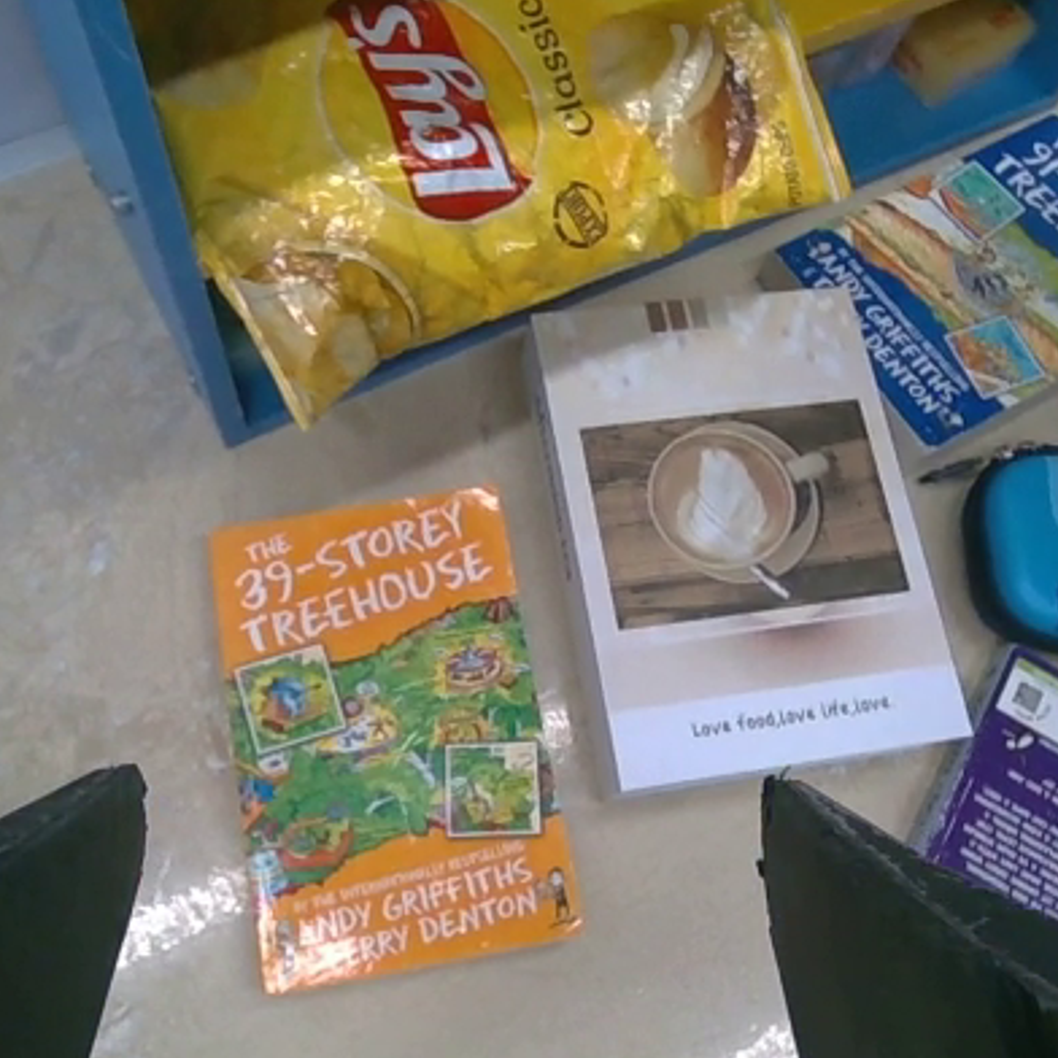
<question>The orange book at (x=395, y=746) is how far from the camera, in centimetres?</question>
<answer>~44 cm.</answer>
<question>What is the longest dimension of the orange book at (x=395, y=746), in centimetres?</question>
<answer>~19 cm.</answer>
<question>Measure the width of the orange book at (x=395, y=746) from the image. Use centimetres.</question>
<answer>~13 cm.</answer>
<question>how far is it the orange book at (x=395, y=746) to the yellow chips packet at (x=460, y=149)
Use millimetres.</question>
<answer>~231 mm.</answer>
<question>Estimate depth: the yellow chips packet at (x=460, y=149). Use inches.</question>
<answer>~14 in.</answer>
